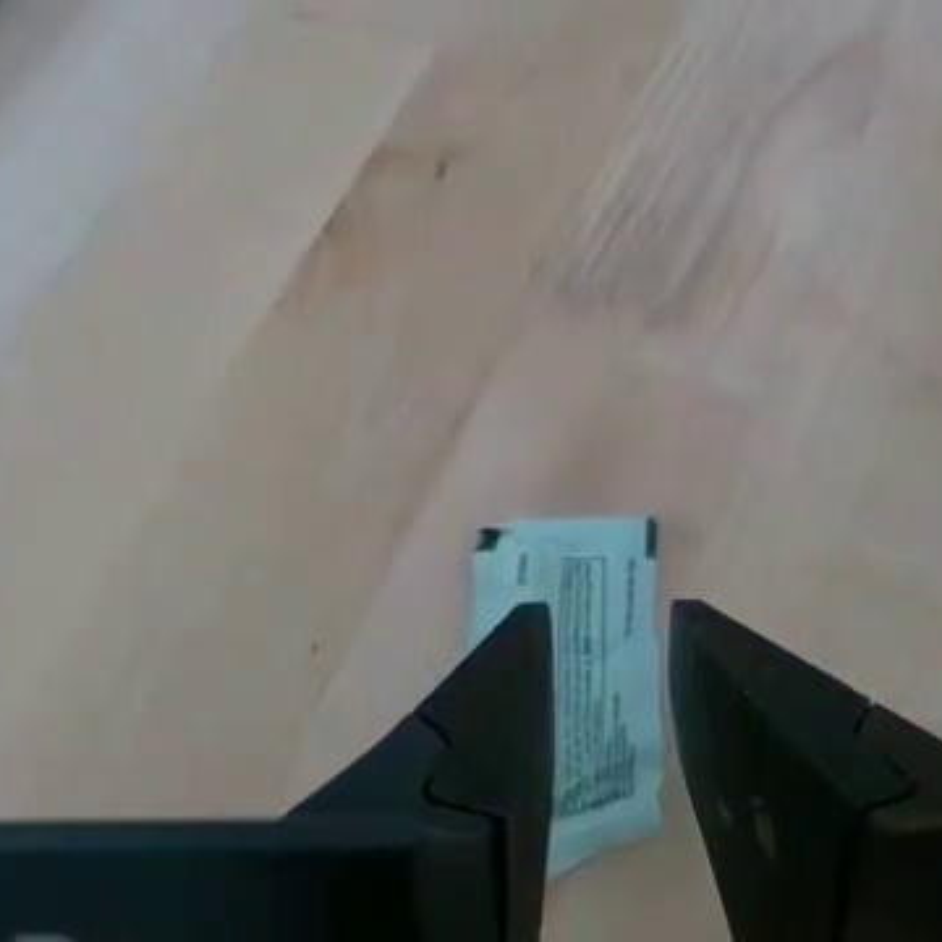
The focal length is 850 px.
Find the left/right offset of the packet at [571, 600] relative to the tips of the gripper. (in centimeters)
left 0.3
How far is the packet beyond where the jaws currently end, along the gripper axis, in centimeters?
2.2
